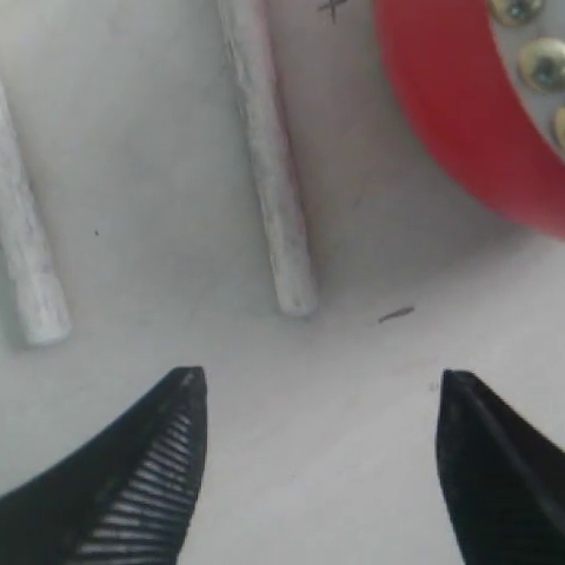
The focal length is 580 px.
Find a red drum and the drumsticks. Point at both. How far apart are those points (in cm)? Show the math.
Red drum: pixel (457, 130), depth ≈ 13.3 cm
Drumsticks: pixel (273, 165), depth ≈ 19.2 cm
Gap across the image ≈ 4.7 cm
Depth gap = 19.2 − 13.3 = 5.9 cm
Distance = √(gap across the image² + depth gap²) = √(4.7² + 5.9²) = 7.5 cm
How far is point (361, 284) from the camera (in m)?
0.205
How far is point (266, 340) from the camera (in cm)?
20.5
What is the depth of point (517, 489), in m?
0.079
